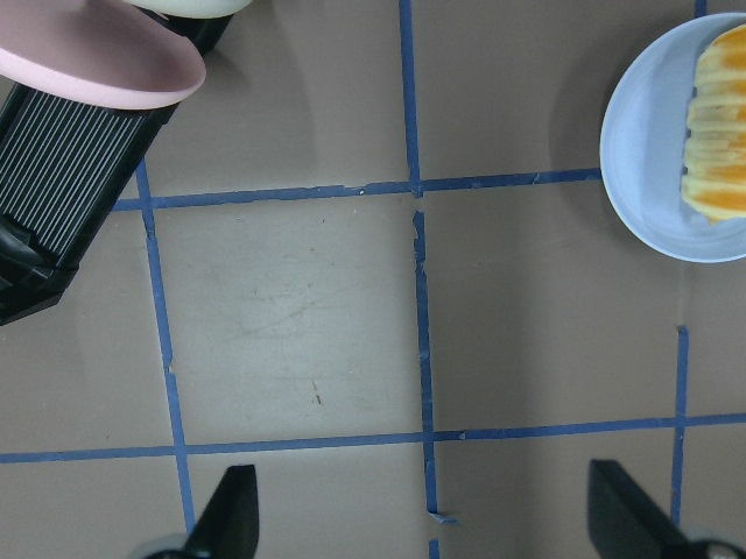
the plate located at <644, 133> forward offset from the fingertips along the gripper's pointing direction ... 32.6 centimetres
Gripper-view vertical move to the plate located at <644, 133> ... Up
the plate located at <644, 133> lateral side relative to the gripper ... Right
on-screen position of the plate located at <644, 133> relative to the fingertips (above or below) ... Above
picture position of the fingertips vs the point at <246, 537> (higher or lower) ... Higher
